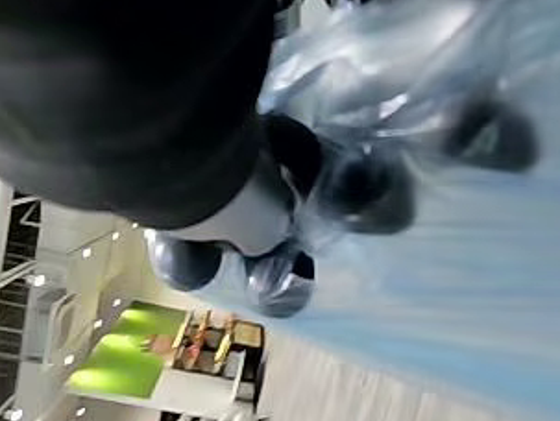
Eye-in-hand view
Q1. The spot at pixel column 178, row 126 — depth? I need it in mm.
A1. 59 millimeters

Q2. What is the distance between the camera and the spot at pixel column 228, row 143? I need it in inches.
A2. 2.7 inches

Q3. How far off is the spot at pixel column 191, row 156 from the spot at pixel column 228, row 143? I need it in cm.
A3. 0.6 centimeters

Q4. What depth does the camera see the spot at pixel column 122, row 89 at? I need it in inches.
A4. 2.0 inches

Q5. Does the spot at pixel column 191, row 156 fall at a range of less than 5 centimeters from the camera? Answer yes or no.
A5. no

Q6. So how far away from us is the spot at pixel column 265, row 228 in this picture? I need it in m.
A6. 0.103 meters

